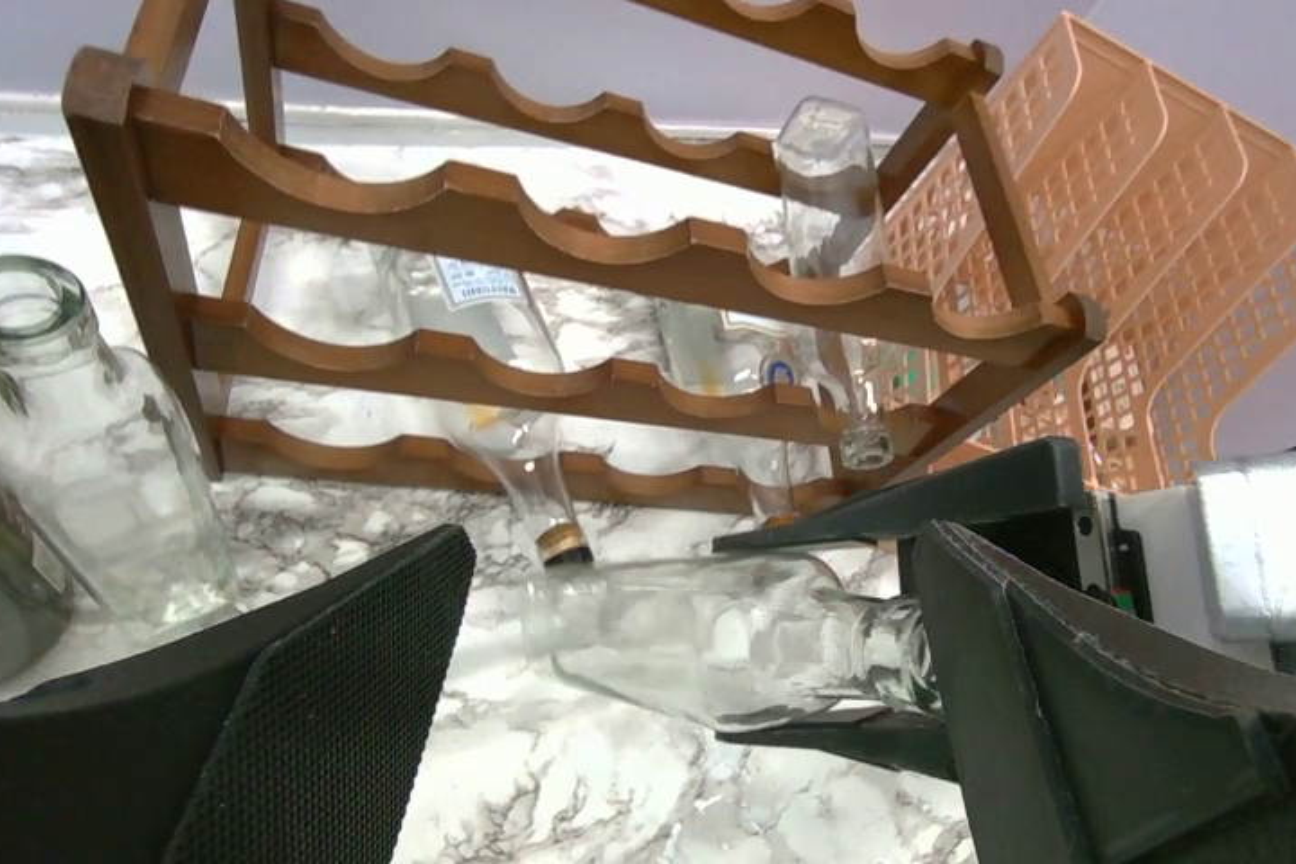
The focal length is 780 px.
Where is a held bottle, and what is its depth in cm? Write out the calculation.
Position in the image: (715, 629)
Edge pixels: (723, 554), (735, 732)
Size in the image = √((735 - 723)² + (732 - 554)²) = 178 px
Actual size ≈ 5.7 cm
Depth = focal length · actual size / size in the image = 780 · 5.7 / 178 = 25.0 cm
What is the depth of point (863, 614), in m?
0.23
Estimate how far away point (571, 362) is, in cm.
57.6
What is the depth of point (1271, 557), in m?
0.17
